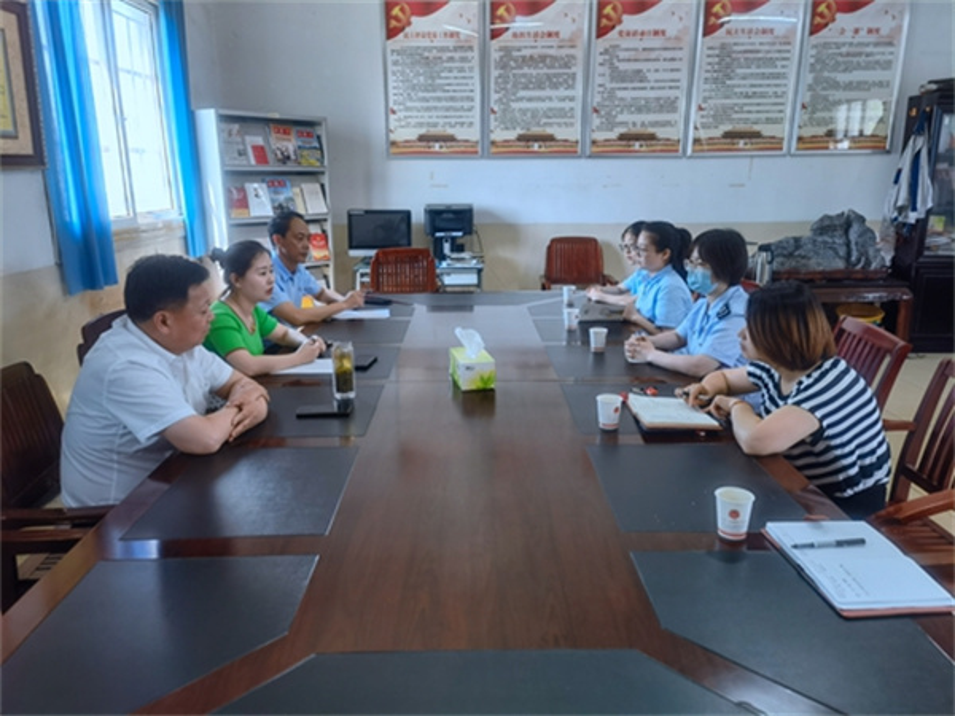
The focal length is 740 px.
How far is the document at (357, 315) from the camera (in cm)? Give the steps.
Edges: (332, 316), (390, 314)
Physical size ≈ 30.1 cm
Apparent size = √((390 - 332)² + (316 - 314)²) = 58 px
Depth = focal length × physical size / apparent size = 740 × 30.1 / 58 = 384.0 cm
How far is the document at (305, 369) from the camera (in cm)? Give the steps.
Edges: (275, 373), (332, 371)
Physical size ≈ 21.7 cm
Apparent size = √((332 - 275)² + (373 - 371)²) = 57 px
Depth = focal length × physical size / apparent size = 740 × 21.7 / 57 = 281.7 cm
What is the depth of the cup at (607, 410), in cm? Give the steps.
Edges: (609, 393), (609, 431)
Physical size ≈ 10.7 cm
Apparent size = 431 - 393 = 38 px
Depth = focal length × physical size / apparent size = 740 × 10.7 / 38 = 208.4 cm
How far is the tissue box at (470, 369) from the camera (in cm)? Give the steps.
Edges: (449, 369), (496, 369)
Physical size ≈ 15.9 cm
Apparent size = 496 - 449 = 47 px
Depth = focal length × physical size / apparent size = 740 × 15.9 / 47 = 250.3 cm
